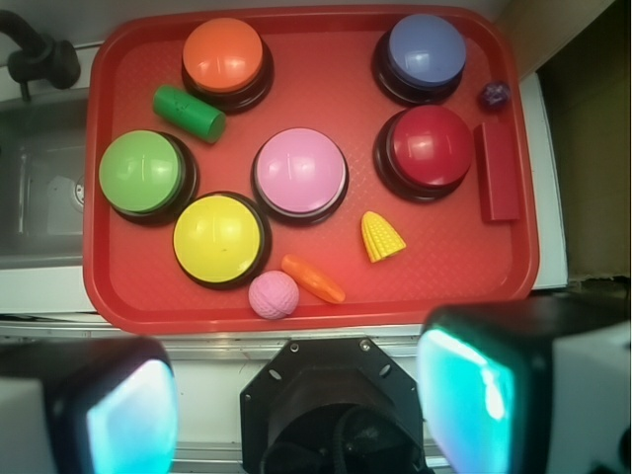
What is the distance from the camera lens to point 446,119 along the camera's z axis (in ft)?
0.88

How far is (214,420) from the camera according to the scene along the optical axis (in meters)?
0.28

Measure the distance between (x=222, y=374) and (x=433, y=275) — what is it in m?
0.21

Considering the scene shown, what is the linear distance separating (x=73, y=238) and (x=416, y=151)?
0.32 meters

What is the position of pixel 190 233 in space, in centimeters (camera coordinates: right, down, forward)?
(-8.6, -0.6, 25.4)

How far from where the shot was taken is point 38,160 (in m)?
0.30

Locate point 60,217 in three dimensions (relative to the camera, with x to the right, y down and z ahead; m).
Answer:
(-0.231, -0.023, 0.301)

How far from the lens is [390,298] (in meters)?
0.29

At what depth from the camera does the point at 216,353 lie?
0.28 metres

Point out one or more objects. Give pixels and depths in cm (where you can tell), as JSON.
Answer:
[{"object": "flat red block", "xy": [499, 173], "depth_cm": 28.4}, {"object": "tiny purple ball", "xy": [494, 96]}, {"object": "yellow button", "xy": [219, 238], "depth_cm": 25.3}, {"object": "red tray", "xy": [110, 286]}, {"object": "green cylinder", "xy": [189, 113], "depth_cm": 27.6}, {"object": "corn", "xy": [382, 236], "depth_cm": 27.6}]

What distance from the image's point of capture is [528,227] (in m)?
0.28

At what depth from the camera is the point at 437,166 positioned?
0.27 m

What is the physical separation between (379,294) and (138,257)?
217 millimetres

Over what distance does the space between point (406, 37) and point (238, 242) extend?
22.8cm

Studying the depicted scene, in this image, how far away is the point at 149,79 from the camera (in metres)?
0.30
